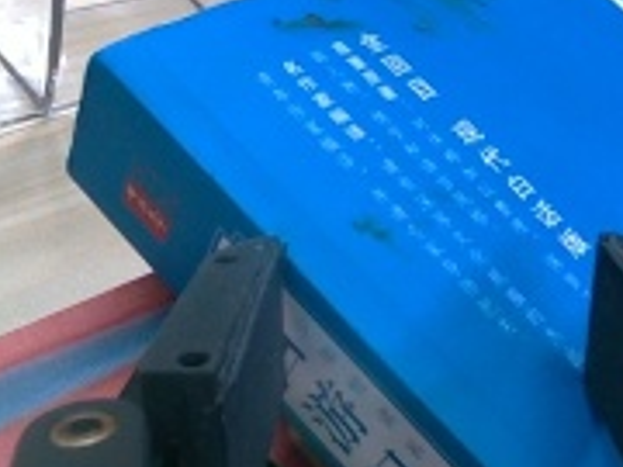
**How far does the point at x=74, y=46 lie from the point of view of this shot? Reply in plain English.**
The distance between the lens and the point at x=74, y=46 is 25.9 cm.

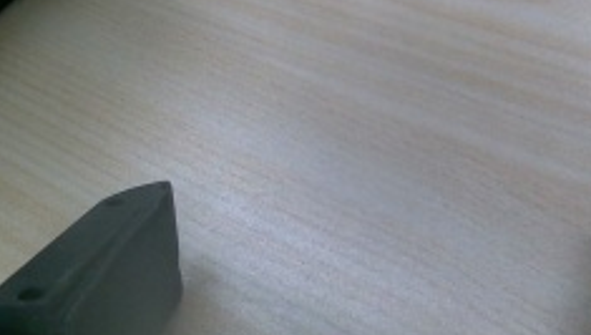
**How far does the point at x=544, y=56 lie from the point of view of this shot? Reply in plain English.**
The distance between the lens and the point at x=544, y=56 is 12.4 cm.

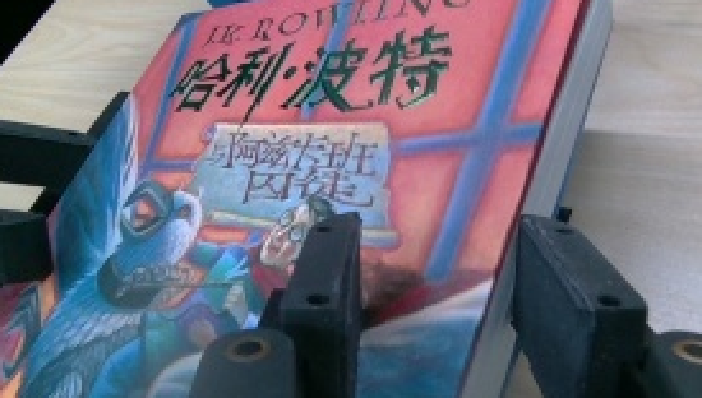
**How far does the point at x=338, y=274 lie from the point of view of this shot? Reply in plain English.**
The distance between the lens and the point at x=338, y=274 is 7.9 cm.

